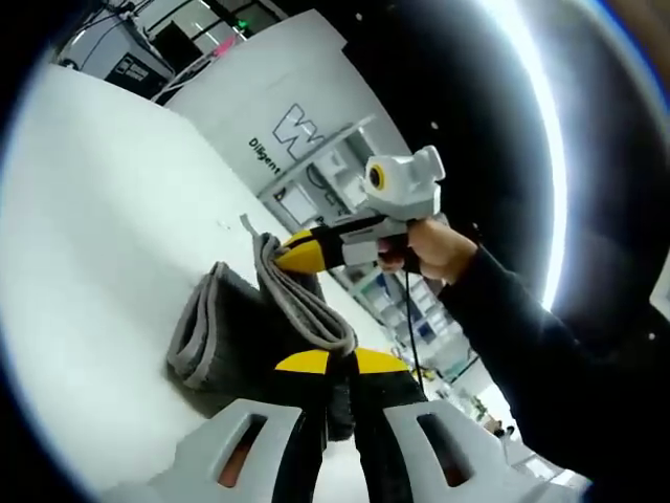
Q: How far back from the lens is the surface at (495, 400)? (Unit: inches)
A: Approx. 116.2 inches
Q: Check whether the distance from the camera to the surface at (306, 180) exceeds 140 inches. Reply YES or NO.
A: NO
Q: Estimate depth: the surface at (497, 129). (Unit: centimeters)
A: Approx. 155.9 centimeters
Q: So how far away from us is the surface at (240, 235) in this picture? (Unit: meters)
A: Approx. 0.442 meters
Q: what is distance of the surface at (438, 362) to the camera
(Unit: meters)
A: Approx. 4.342 meters
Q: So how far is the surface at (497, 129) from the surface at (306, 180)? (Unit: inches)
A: Approx. 90.3 inches
